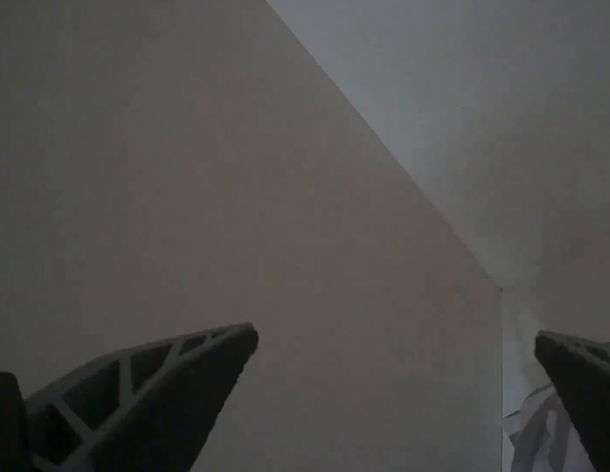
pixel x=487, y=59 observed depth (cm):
38
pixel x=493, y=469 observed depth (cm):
34
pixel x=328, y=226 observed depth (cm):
35
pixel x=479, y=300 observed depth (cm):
45
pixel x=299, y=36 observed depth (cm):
44
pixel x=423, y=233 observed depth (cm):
44
